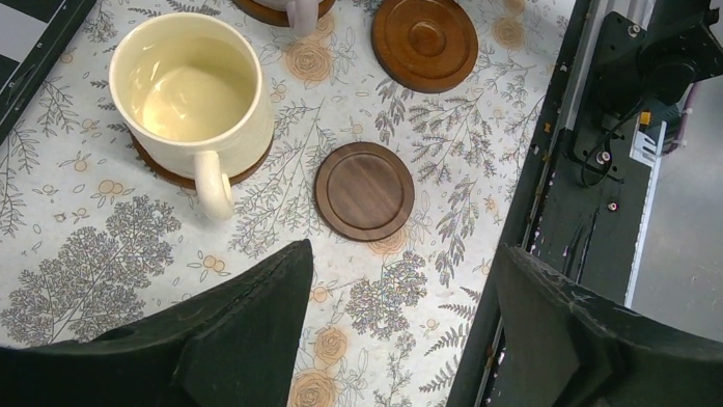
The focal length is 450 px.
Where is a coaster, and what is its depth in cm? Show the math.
Position in the image: (424, 37)
Edges: (384, 1), (463, 79)
Size in the image = sqrt((463 - 384)^2 + (79 - 1)^2) = 111 px
Actual size ≈ 10.8 cm
Depth = focal length * actual size / size in the image = 450 * 10.8 / 111 = 43.8 cm
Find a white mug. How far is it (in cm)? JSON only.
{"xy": [186, 77], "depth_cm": 35.3}
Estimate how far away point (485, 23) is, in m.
0.478
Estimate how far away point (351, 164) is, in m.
0.398
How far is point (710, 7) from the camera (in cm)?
36.0
